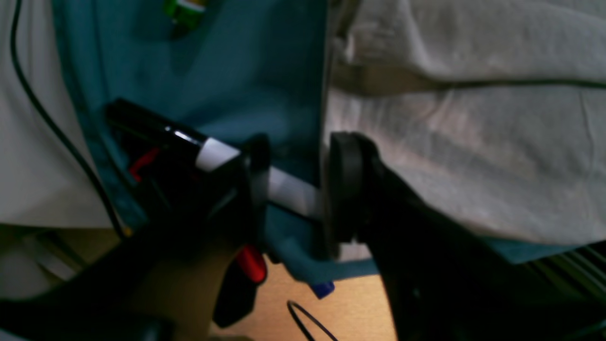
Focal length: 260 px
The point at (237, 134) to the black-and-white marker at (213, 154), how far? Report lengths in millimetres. roughly 19 mm
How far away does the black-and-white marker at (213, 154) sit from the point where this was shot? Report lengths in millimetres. 122 mm or so.
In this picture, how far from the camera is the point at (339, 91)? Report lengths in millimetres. Estimated at 123 mm.
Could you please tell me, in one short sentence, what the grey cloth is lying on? The grey cloth is lying on a blue-teal surface.
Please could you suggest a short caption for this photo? Gripper above cloth and assorted items
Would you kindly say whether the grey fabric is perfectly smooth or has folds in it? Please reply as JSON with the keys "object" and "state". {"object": "grey fabric", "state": "has folds"}
